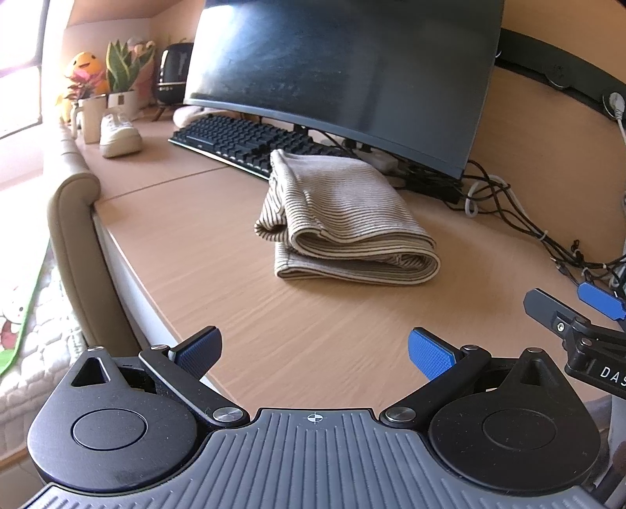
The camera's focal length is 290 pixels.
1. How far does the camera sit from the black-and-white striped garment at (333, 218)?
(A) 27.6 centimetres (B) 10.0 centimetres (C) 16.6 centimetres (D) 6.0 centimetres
(A)
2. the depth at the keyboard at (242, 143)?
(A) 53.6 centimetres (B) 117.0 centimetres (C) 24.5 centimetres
(A)
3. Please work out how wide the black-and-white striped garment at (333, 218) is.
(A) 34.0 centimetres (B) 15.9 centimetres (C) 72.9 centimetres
(B)
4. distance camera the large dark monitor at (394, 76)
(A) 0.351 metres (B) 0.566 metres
(A)
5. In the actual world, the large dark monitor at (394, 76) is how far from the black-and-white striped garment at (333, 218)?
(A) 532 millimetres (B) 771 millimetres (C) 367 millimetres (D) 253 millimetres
(D)
